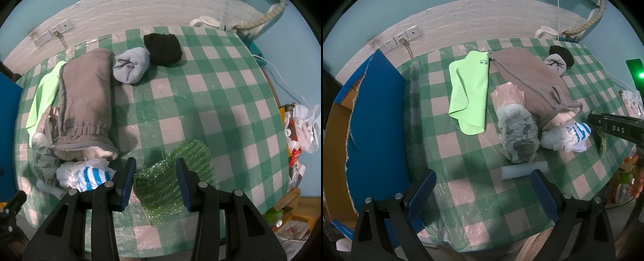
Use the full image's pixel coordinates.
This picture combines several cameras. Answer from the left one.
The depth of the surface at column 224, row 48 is 197 mm.
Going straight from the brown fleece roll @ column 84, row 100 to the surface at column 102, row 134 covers 50 mm.
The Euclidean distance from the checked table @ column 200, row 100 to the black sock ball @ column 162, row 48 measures 102 mm.
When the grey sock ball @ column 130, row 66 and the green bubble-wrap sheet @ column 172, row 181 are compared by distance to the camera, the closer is the green bubble-wrap sheet.
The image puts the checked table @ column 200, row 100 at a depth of 181 mm.
